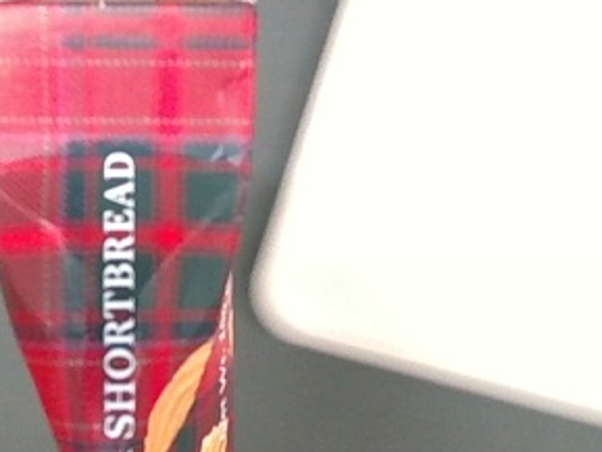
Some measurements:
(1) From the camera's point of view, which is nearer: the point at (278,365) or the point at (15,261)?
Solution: the point at (15,261)
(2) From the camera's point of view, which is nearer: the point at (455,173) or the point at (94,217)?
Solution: the point at (94,217)
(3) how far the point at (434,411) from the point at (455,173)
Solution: 14.1 cm
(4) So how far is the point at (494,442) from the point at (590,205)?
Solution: 14.9 cm
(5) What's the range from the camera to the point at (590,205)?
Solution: 47.1 cm
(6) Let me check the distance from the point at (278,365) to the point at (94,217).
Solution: 36.4 cm
